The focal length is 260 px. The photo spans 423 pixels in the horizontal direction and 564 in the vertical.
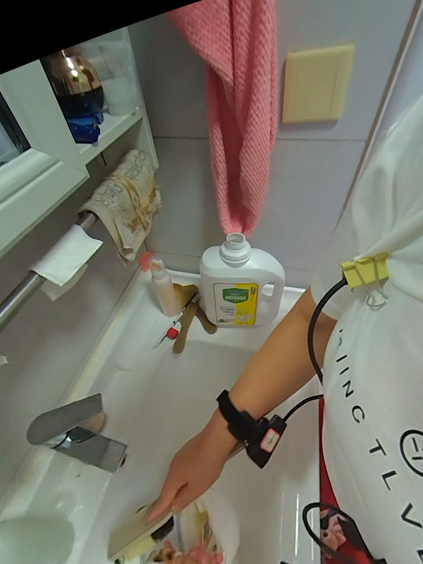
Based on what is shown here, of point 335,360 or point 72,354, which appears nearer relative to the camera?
point 335,360

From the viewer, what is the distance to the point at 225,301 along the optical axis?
567mm

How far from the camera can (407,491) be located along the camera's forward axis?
0.16m

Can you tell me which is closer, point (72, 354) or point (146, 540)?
point (146, 540)

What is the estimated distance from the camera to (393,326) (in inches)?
7.28

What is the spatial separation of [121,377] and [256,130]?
21.76 inches

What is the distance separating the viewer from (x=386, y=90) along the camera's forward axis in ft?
1.19

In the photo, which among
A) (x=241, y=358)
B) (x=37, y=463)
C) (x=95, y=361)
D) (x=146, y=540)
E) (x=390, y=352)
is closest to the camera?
(x=390, y=352)

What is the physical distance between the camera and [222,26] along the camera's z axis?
306 mm

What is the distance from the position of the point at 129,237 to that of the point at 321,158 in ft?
1.14

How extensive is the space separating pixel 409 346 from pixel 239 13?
38.0 centimetres

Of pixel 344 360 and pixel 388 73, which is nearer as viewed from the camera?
pixel 344 360

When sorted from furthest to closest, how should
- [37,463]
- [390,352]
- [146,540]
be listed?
[37,463], [146,540], [390,352]

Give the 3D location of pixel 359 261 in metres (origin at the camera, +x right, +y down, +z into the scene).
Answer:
(0.118, -0.016, 0.208)

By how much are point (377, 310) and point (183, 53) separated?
43.2 centimetres

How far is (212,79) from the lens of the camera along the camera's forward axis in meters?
0.35

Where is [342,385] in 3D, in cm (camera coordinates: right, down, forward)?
(10.7, 8.6, 21.5)

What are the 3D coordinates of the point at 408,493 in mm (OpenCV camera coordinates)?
(118, 128, 156)

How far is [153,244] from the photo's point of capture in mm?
702

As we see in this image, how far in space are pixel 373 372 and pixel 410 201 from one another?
0.407 feet

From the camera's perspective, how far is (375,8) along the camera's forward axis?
0.31m

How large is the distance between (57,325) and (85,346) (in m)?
0.08

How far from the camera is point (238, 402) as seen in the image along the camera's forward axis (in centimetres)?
35.9
